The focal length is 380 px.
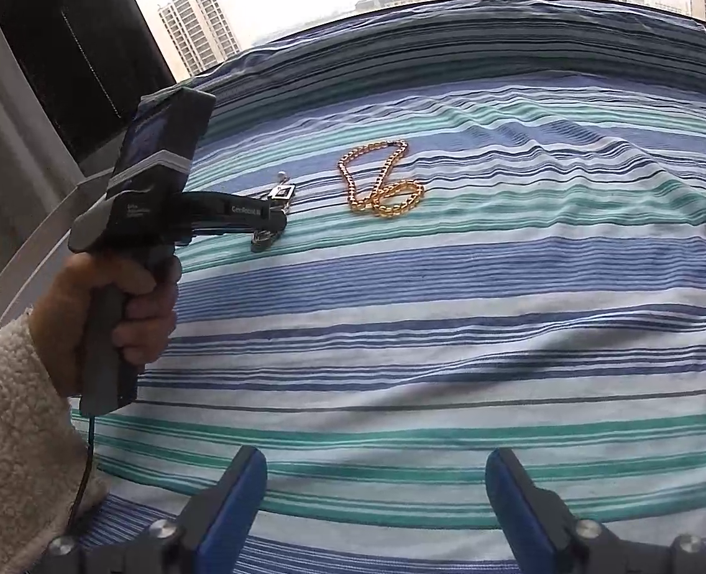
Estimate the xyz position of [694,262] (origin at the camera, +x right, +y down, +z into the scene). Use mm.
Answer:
(233, -29, 185)

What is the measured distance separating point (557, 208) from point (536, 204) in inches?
0.66

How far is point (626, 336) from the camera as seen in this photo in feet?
0.564

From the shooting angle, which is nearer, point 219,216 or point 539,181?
point 219,216

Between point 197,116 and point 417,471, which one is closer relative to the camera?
point 417,471

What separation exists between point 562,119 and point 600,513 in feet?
1.293

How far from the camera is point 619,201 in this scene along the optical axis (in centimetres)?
24.7

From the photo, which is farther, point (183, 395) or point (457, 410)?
point (183, 395)

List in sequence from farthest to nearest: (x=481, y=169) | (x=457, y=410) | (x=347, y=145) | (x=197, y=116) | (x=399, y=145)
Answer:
(x=347, y=145)
(x=399, y=145)
(x=481, y=169)
(x=197, y=116)
(x=457, y=410)

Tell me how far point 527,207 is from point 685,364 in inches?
6.56

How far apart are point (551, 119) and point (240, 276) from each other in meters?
0.369

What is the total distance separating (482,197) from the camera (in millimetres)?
296

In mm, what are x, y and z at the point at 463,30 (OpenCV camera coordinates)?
(165, -422, 494)

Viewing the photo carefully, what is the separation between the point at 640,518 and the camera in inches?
4.24

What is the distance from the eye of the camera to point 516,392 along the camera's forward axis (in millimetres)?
174

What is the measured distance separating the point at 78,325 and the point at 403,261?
22.3 cm

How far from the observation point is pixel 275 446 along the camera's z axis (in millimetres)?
195

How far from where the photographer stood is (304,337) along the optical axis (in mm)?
246

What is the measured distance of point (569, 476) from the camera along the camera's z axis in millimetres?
135

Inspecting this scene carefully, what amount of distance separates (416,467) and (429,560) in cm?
4.5

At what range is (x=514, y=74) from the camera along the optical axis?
503mm

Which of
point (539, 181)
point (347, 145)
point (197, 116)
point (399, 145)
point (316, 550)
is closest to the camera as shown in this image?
point (316, 550)

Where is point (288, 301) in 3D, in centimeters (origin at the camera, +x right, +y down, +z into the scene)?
(-4.7, 1.0, 27.6)
